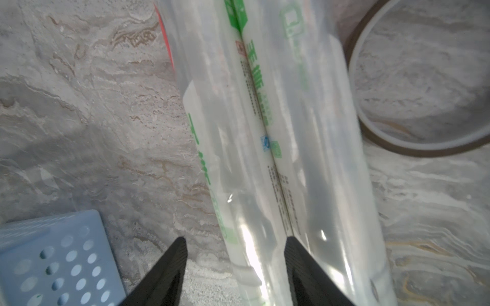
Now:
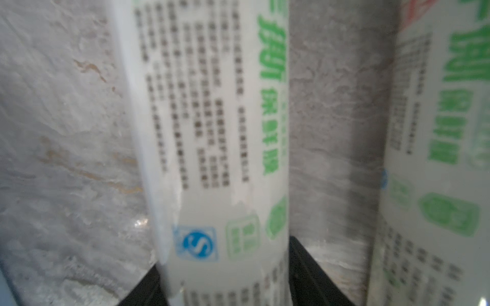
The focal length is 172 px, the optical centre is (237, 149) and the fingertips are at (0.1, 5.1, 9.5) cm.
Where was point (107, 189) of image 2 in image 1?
[148, 179]
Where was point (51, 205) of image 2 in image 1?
[125, 192]
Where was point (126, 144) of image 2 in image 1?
[154, 152]
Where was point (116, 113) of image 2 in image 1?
[148, 137]
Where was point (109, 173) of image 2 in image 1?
[148, 169]
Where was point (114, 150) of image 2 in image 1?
[149, 156]
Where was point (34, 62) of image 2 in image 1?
[115, 121]
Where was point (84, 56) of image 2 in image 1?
[133, 113]
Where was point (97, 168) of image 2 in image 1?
[142, 167]
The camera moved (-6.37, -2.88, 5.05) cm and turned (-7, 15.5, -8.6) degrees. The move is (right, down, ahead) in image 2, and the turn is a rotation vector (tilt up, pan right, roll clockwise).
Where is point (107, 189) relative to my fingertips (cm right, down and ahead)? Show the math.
Match in image 1: (148, 179)
Lens distortion: small
Without the rotation = (148, 179) rotated by (7, -15.5, 8.6) degrees = (76, 141)
Shift in y = 141 - 189 = -48 px
Pixels from centre = 141 - 149 = -8 px
Depth = (focal length * move down - pixels from centre * move ahead) / shift = (172 * (-2.88) - (-8) * 5.05) / (-48) = (-495.36 - (-40.4)) / (-48) = -454.96 / (-48) = 9.5 cm
Right of the camera = (x - centre x) * depth / focal length = (107 - 237) * 9.5 / 172 = -7.2 cm
Down from the camera = (y - centre y) * depth / focal length = (189 - 149) * 9.5 / 172 = 2.2 cm
From the fingertips = (right, down, depth) - fingertips = (-7.2, 2.2, 9.5) - (0.1, 5.1, 9.5) = (-7.3, -2.9, 0.0) cm
Would closing now pinch that exact spot? no
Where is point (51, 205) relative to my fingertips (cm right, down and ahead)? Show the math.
Match in image 1: (125, 192)
Lens distortion: small
Without the rotation = (125, 192) rotated by (7, -15.5, 8.6) degrees = (40, 153)
Shift in y = 153 - 205 = -52 px
Pixels from centre = 153 - 149 = 4 px
Depth = (focal length * move down - pixels from centre * move ahead) / shift = (172 * (-2.88) - 4 * 5.05) / (-52) = (-495.36 - 20.2) / (-52) = -515.56 / (-52) = 9.9 cm
Right of the camera = (x - centre x) * depth / focal length = (51 - 237) * 9.9 / 172 = -10.7 cm
Down from the camera = (y - centre y) * depth / focal length = (205 - 149) * 9.9 / 172 = 3.2 cm
From the fingertips = (right, down, depth) - fingertips = (-10.7, 3.2, 9.9) - (0.1, 5.1, 9.5) = (-10.8, -1.9, 0.4) cm
Would closing now pinch that exact spot? no
